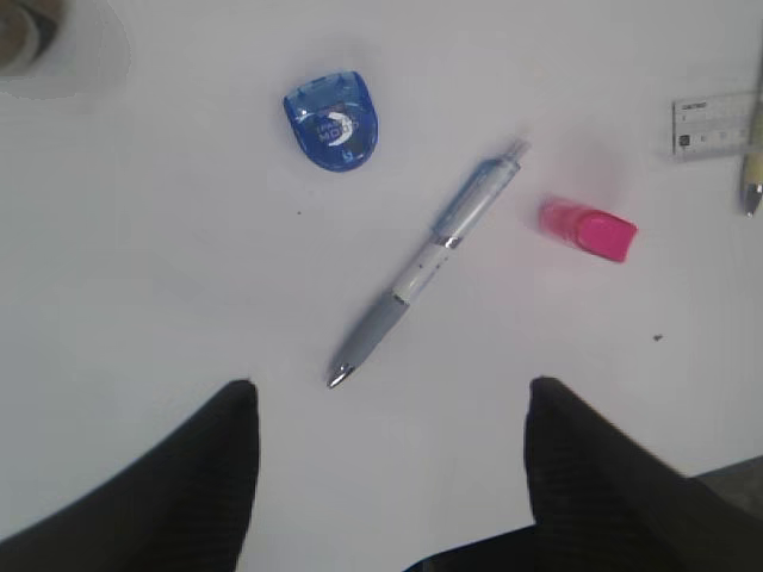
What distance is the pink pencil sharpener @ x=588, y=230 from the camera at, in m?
About 0.256 m.
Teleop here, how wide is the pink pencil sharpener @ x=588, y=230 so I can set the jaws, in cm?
About 1.9 cm.
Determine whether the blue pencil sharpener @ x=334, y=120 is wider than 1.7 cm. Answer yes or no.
Yes.
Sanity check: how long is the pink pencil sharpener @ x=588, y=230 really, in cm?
About 4.6 cm.
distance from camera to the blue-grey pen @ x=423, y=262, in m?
About 0.277 m.
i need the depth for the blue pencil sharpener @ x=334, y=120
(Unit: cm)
About 24.7 cm.
